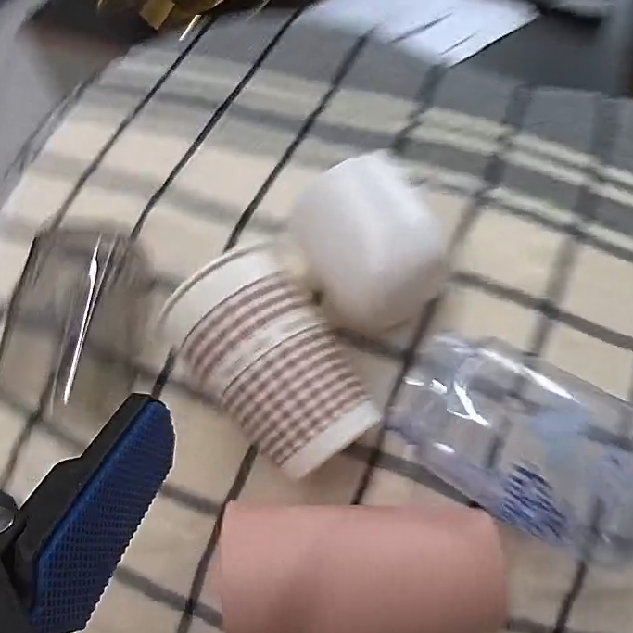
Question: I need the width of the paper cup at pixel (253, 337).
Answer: 0.059 m.

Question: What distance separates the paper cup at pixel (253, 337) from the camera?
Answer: 0.227 m.

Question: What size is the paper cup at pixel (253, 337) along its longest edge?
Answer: 0.095 m.

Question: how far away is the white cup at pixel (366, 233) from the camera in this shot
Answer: 0.256 m.

